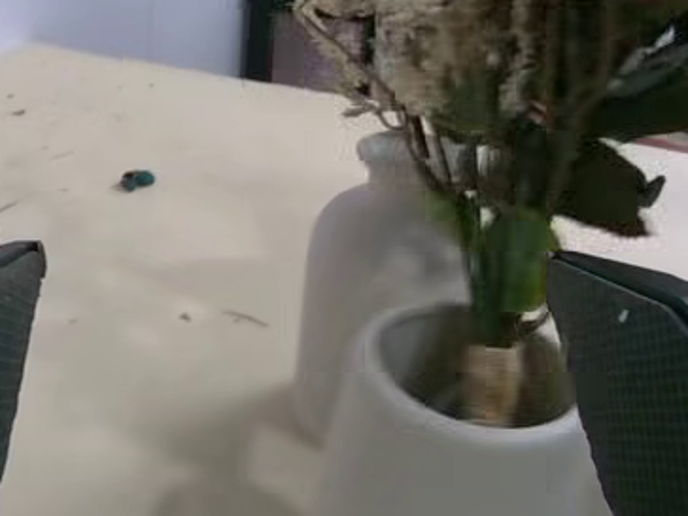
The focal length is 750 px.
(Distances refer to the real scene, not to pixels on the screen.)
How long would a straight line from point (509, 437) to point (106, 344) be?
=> 0.28 meters.
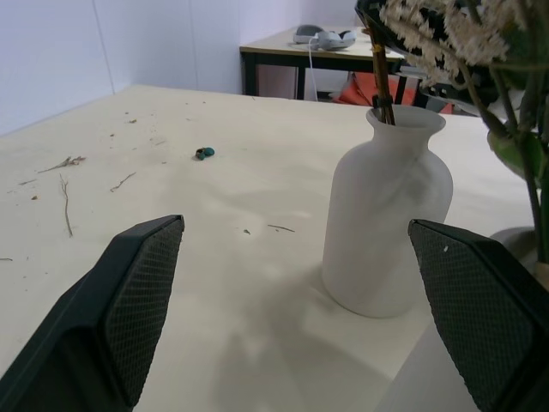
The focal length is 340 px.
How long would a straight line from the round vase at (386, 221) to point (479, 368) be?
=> 0.15 meters.
